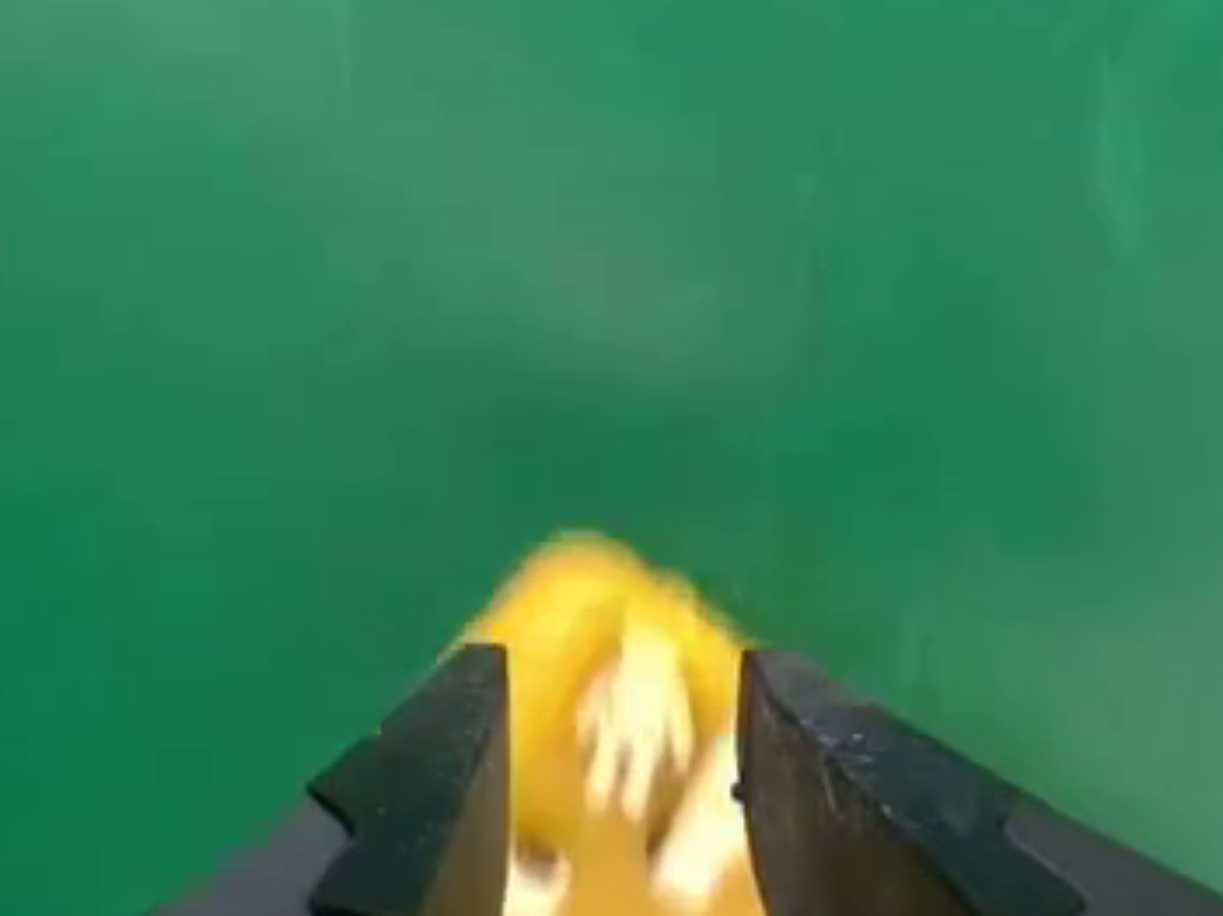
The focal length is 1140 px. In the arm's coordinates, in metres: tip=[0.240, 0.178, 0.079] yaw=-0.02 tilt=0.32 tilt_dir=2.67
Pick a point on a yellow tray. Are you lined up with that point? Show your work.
Yellow tray: pixel (602, 645)
Going straight down, the gripper lands at: (749, 525)
Gap right in the image: about -0.021 m
Gap up in the image: about -0.018 m
Image right, in the arm's axes = (cos(yaw), sin(yaw)) = (cos(-0.02), sin(-0.02)) = (1.000, -0.020)
Image up, in the arm's axes = (-sin(yaw), cos(yaw)) = (0.020, 1.000)
Move = gap right * image right + gap up * image up = -0.021 * (1.000, -0.020) + (-0.018) * (0.020, 1.000) = (-0.021, -0.018) m
Target = tip + move = (0.240, 0.178) + (-0.021, -0.018) = (0.219, 0.160) m
Distance to move = sqrt((-0.021)^2 + (-0.018)^2) = 0.028 m
Lined up (within 0.02 m)? 0.028 >= 0.02, so no
